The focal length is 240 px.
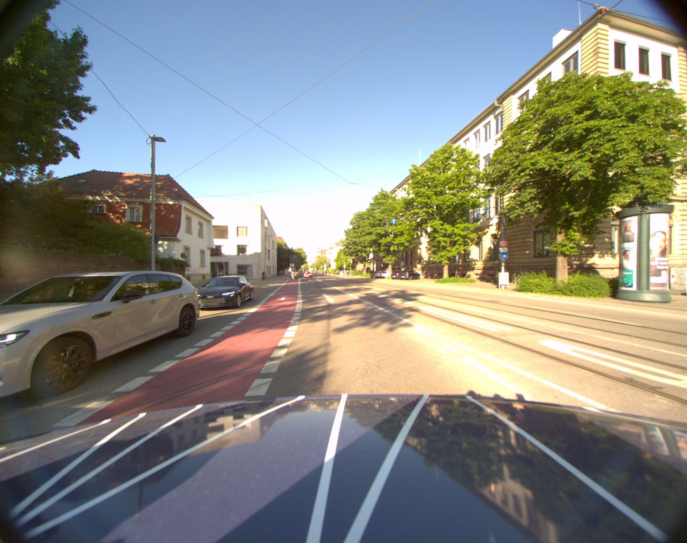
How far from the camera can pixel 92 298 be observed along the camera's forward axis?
4921 mm

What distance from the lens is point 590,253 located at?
17.5m

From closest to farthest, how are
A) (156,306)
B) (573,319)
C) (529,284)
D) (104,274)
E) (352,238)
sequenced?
(156,306)
(573,319)
(104,274)
(529,284)
(352,238)

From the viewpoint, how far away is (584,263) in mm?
17863

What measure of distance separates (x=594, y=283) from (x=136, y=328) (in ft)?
62.3

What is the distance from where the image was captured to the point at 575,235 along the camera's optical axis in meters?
13.3

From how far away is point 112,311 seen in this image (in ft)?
13.4

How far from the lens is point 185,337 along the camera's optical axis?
605 cm

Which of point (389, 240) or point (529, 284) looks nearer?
point (529, 284)

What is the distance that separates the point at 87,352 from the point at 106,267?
12425 mm

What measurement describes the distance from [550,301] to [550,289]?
7.85 ft

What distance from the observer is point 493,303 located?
11534mm

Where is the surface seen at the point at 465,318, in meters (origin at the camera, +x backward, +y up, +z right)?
(-8.21, -1.49, 4.09)

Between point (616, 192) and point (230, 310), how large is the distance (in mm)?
18173

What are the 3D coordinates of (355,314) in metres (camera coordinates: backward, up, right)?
(-9.18, -1.53, 0.39)

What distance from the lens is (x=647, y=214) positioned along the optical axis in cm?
1084

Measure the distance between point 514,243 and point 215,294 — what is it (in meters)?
26.3

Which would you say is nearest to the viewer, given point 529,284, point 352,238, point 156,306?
point 156,306

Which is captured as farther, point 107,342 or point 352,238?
point 352,238

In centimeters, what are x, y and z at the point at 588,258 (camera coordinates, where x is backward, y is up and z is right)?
(-1777, 116, 1791)

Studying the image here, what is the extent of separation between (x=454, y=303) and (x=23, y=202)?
21.3 meters

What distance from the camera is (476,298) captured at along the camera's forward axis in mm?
13566

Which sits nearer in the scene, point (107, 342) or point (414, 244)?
point (107, 342)
